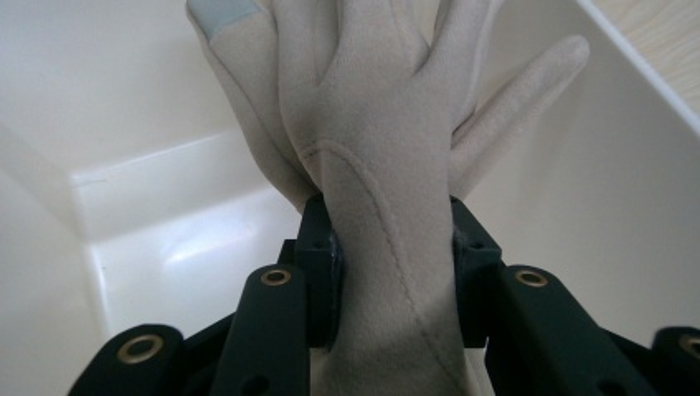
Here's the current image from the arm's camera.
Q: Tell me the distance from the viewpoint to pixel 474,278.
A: The z-distance from the camera to pixel 474,278 is 7.7 centimetres.
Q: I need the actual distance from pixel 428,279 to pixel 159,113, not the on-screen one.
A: A straight line from pixel 428,279 to pixel 159,113 would be 20.0 centimetres long.
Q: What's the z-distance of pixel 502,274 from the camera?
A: In this image, the depth of pixel 502,274 is roughly 7.3 centimetres.
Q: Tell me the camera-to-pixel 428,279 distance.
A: Relative to the camera, pixel 428,279 sits at a depth of 7.6 centimetres.
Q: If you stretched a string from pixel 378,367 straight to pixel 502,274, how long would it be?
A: The distance separating pixel 378,367 and pixel 502,274 is roughly 3.2 centimetres.
